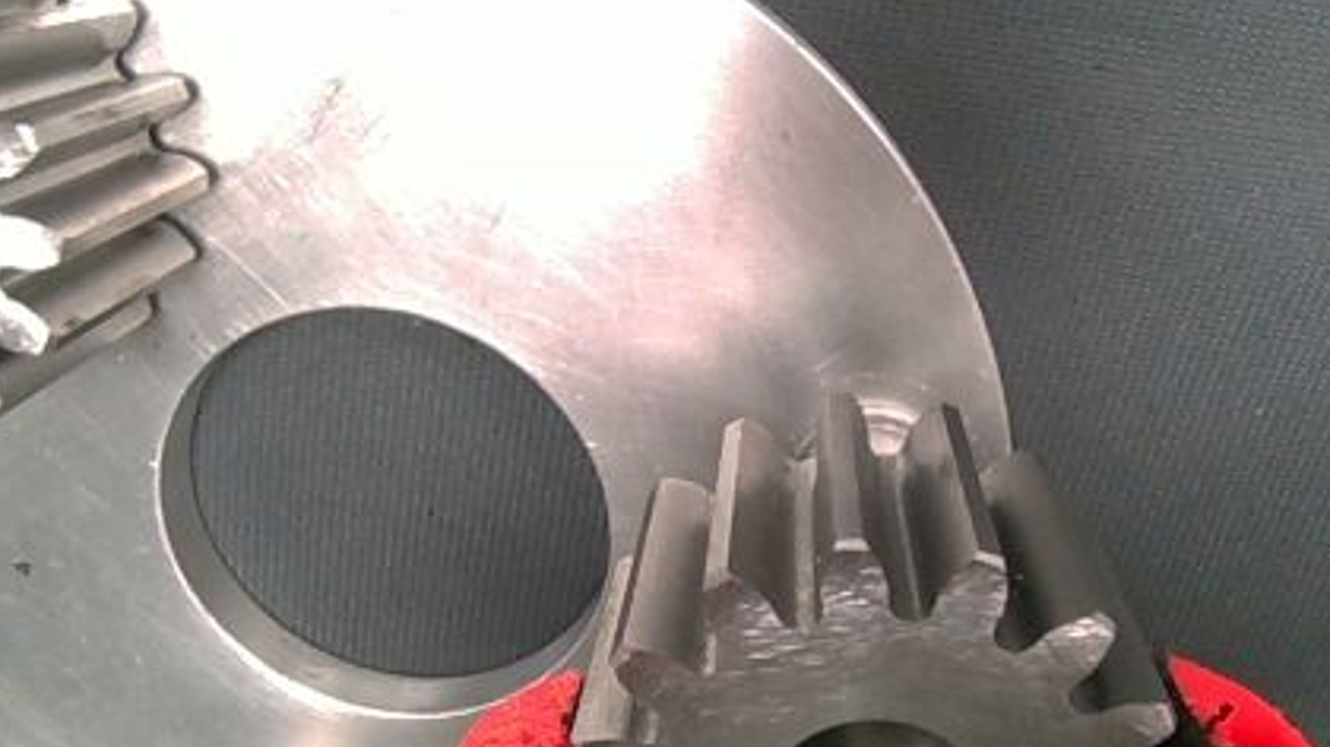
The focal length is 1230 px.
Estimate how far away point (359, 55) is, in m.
0.11
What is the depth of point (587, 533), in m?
0.14
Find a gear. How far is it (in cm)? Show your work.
Location: (894, 707)
Opposite edges: (579, 720), (1165, 702)
Size in pixels = sqrt((1165 - 579)**2 + (720 - 702)**2) = 586 px
True size ~ 3.8 cm
Depth = focal length * true size / size in pixels = 1230 * 3.8 / 586 = 8.0 cm
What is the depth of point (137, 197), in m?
0.11
